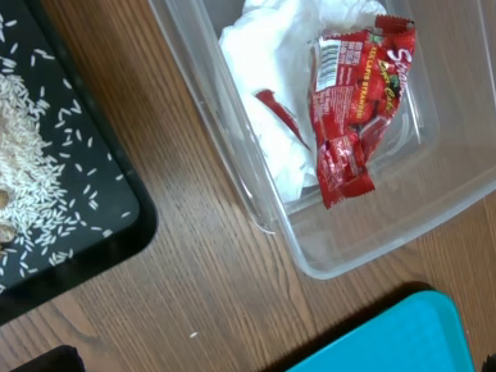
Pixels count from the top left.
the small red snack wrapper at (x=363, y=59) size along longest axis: 11.2 cm.
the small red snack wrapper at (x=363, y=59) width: 6.0 cm.
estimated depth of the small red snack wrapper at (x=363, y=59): 26.7 cm.
